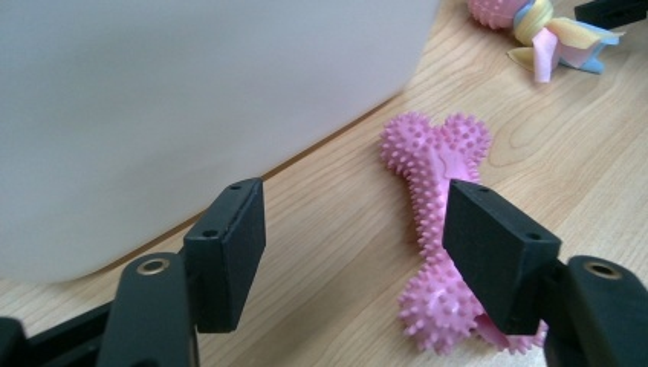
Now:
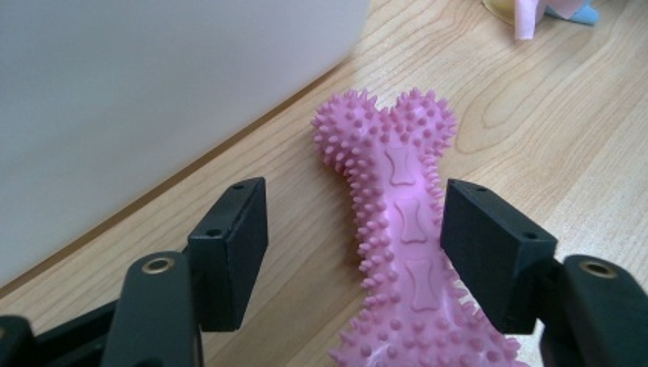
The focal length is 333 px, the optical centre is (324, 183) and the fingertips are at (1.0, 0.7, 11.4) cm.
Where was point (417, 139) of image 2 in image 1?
[462, 148]
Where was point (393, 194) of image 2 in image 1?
[446, 184]
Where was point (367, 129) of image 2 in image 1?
[424, 139]
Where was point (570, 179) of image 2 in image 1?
[584, 190]
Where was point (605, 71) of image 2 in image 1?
[611, 109]
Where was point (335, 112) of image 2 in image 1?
[400, 126]
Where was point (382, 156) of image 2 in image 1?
[437, 158]
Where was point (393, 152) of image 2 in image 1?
[444, 156]
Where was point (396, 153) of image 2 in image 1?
[447, 157]
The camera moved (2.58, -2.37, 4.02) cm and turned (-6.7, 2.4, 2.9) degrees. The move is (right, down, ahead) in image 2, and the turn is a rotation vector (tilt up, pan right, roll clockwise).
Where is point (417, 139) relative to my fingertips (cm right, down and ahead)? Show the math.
Same point in image 1: (462, 148)
Lens distortion: small
Without the rotation = (462, 148) rotated by (6.7, -2.4, -2.9) degrees = (446, 102)
Disparity in y = 102 − 139 = -37 px
Pixels from centre = 102 − 183 = -81 px
Depth = (focal length × move down − pixels from centre × move ahead) / disparity = (333 × (-2.37) − (-81) × 4.02) / (-37) = (-789.21 − (-325.62)) / (-37) = -463.59 / (-37) = 12.5 cm
Right of the camera = (x − centre x) × depth / focal length = (417 − 324) × 12.5 / 333 = 3.5 cm
Down from the camera = (y − centre y) × depth / focal length = (139 − 183) × 12.5 / 333 = -1.7 cm
From the fingertips = (right, down, depth) − fingertips = (3.5, -1.7, 12.5) − (1.0, 0.7, 11.4) = (2.5, -2.4, 1.1) cm
Would the fingertips close on that exact spot? no
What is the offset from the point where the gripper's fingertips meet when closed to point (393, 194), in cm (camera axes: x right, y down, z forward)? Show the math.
Same point in image 1: (446, 184)
Lens distortion: small
Without the rotation = (446, 184) rotated by (6.7, -2.4, -2.9) degrees = (430, 139)
Disparity in y = 139 − 194 = -55 px
Pixels from centre = 139 − 183 = -44 px
Depth = (focal length × move down − pixels from centre × move ahead) / disparity = (333 × (-2.37) − (-44) × 4.02) / (-55) = (-789.21 − (-176.88)) / (-55) = -612.33 / (-55) = 11.1 cm
Right of the camera = (x − centre x) × depth / focal length = (393 − 324) × 11.1 / 333 = 2.3 cm
Down from the camera = (y − centre y) × depth / focal length = (194 − 183) × 11.1 / 333 = 0.4 cm
From the fingertips = (right, down, depth) − fingertips = (2.3, 0.4, 11.1) − (1.0, 0.7, 11.4) = (1.3, -0.3, -0.3) cm
Would the fingertips close on that exact spot? yes
